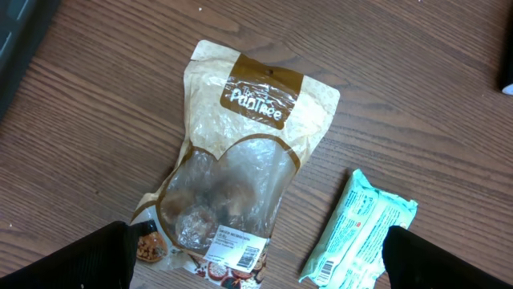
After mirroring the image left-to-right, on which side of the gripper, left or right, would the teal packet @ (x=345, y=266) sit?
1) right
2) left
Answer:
2
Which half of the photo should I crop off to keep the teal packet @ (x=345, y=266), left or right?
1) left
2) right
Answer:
1
